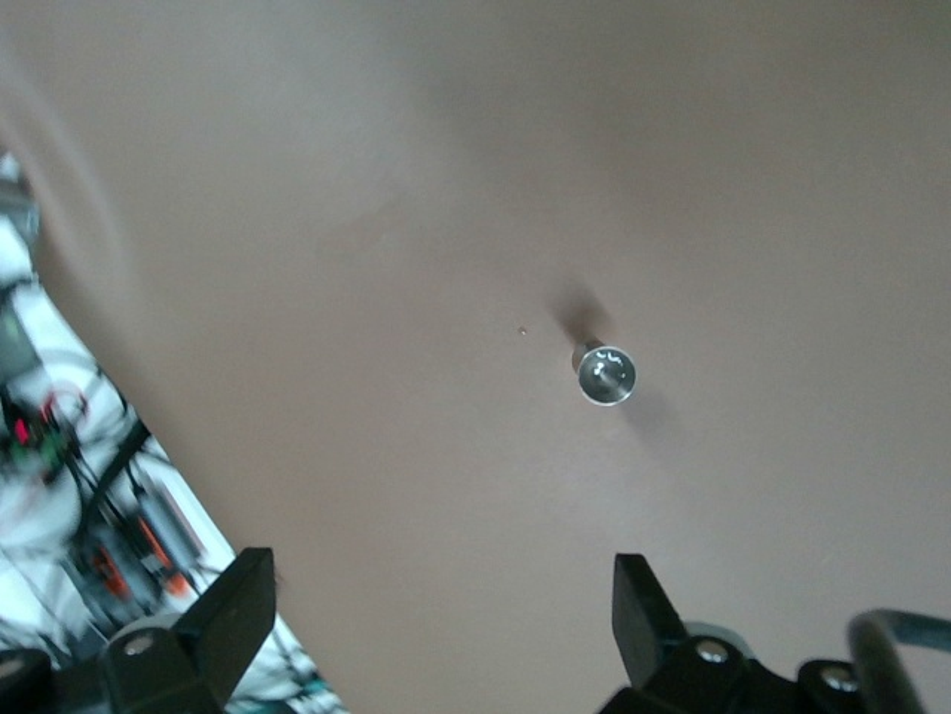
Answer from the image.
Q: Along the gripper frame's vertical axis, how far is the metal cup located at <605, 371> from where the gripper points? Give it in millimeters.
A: 29 mm up
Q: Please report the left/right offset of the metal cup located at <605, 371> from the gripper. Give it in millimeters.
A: 113 mm to the right
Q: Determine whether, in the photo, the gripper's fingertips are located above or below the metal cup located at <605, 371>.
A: below
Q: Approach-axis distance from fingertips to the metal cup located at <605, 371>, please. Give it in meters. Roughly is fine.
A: about 0.31 m
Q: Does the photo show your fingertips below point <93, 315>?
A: yes
